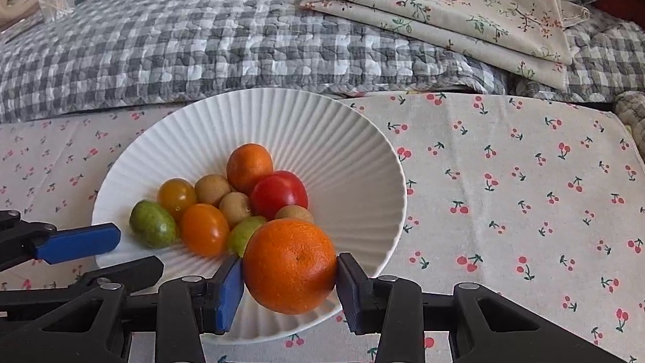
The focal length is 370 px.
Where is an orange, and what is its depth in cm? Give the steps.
Location: (289, 266)
Edges: (290, 218), (290, 315)
Size in pixels = 315 − 218 = 97 px
Real size ≈ 3.6 cm
Distance from the camera = focal length × real size ÷ size in pixels = 370 × 3.6 ÷ 97 = 13.7 cm
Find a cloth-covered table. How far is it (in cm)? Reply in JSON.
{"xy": [514, 187], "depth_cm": 26.1}
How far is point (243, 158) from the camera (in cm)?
26.4
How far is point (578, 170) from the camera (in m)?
0.254
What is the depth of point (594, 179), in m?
0.244
